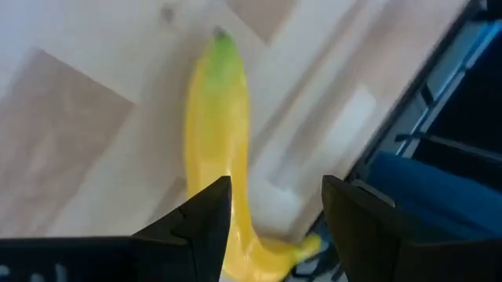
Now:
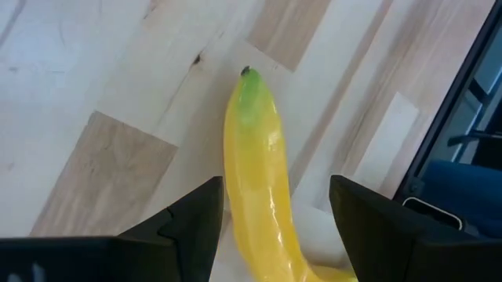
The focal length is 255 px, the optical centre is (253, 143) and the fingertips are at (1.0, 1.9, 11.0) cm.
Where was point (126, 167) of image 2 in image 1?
[73, 116]
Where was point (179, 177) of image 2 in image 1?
[134, 136]
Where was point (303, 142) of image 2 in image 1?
[266, 118]
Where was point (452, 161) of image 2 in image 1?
[397, 155]
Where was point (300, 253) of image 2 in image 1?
[250, 224]
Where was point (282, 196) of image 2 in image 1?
[240, 169]
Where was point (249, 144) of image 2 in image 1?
[214, 113]
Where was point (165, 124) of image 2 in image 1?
[123, 77]
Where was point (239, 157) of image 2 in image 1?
[201, 123]
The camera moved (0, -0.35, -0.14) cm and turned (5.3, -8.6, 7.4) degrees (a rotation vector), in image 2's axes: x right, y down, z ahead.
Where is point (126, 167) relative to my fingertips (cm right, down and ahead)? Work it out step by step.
Same point in image 1: (73, 116)
Lens distortion: small
With the camera's turn undone = (73, 116) rotated by (-5.3, 8.6, -7.4) degrees = (125, 160)
Parallax in y = 160 − 167 = -7 px, too small to triangulate
Depth ≈ 14.1 cm
Right of the camera = (x − centre x) × depth ÷ focal length = (126 − 253) × 14.1 ÷ 255 = -7.0 cm
Down from the camera = (y − centre y) × depth ÷ focal length = (167 − 143) × 14.1 ÷ 255 = 1.3 cm
From the fingertips = (right, down, depth) − fingertips = (-7.0, 1.3, 14.1) − (1.0, 1.9, 11.0) = (-8.0, -0.6, 3.1) cm
Would the fingertips close on that exact spot? no
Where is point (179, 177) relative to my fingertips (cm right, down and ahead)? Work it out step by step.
Same point in image 1: (134, 136)
Lens distortion: small
With the camera's turn undone = (134, 136) rotated by (-5.3, 8.6, -7.4) degrees = (179, 172)
Parallax in y = 172 − 177 = -5 px, too small to triangulate
Depth ≈ 15.3 cm
Right of the camera = (x − centre x) × depth ÷ focal length = (179 − 253) × 15.3 ÷ 255 = -4.4 cm
Down from the camera = (y − centre y) × depth ÷ focal length = (177 − 143) × 15.3 ÷ 255 = 2.0 cm
From the fingertips = (right, down, depth) − fingertips = (-4.4, 2.0, 15.3) − (1.0, 1.9, 11.0) = (-5.4, 0.1, 4.3) cm
Would the fingertips close on that exact spot? no
